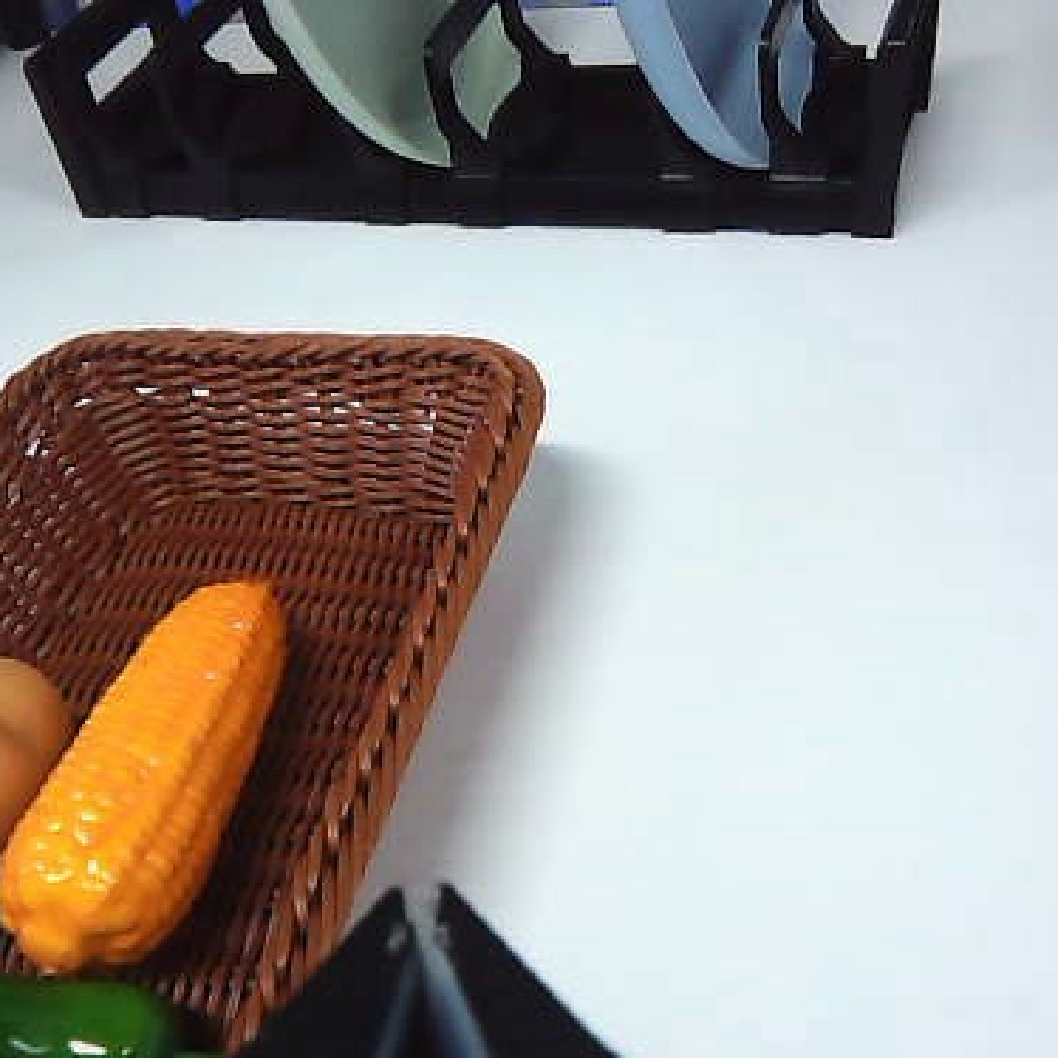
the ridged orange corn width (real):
4.4 cm
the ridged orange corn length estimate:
12.4 cm
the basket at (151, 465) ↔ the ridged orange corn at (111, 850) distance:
20.5 cm
